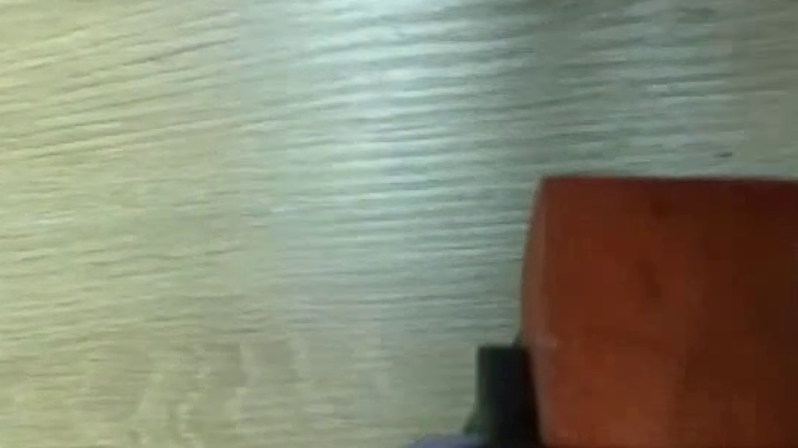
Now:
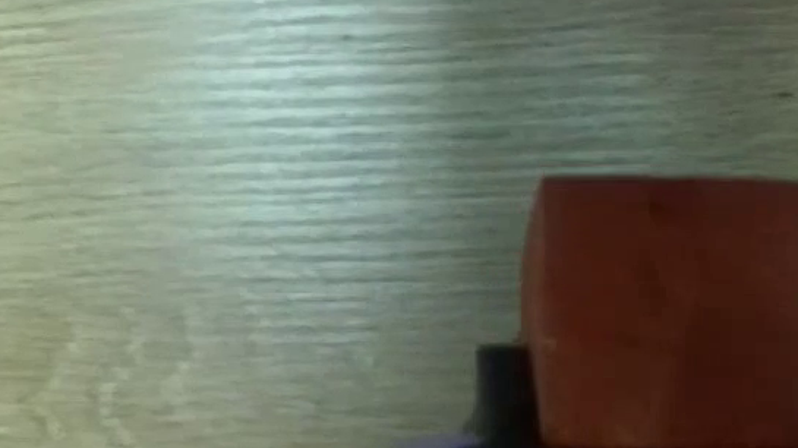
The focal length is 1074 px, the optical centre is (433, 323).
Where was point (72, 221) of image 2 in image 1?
[151, 278]
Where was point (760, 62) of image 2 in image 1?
[706, 127]
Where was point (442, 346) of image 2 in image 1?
[443, 371]
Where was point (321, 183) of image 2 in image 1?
[344, 241]
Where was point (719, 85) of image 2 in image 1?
[670, 148]
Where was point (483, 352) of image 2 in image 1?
on the gripper
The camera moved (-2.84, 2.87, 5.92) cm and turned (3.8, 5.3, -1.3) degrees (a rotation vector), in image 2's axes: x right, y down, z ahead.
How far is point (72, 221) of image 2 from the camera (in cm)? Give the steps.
In image 1: (151, 278)
Lens distortion: small
With the camera's turn undone = (151, 278) rotated by (-3.8, -5.3, 1.3) degrees = (42, 341)
Shift in y = 341 − 221 = 120 px
Pixels from centre = 341 − 323 = 18 px
Depth = (focal length × move down − pixels from centre × move ahead) ÷ shift = (1074 × 2.87 − 18 × 5.92) ÷ 120 = (3082.38 − 106.56) ÷ 120 = 2975.82 ÷ 120 = 24.8 cm
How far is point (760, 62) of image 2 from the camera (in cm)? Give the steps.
In image 1: (706, 127)
Lens distortion: small
With the camera's turn undone = (706, 127) rotated by (-3.8, -5.3, 1.3) degrees = (604, 208)
Shift in x = 604 − 760 = -156 px
Pixels from centre = 604 − 433 = 171 px
Depth = (focal length × move right − pixels from centre × move ahead) ÷ shift = (1074 × (-2.84) − 171 × 5.92) ÷ (-156) = (-3050.16 − 1012.32) ÷ (-156) = -4062.48 ÷ (-156) = 26.0 cm
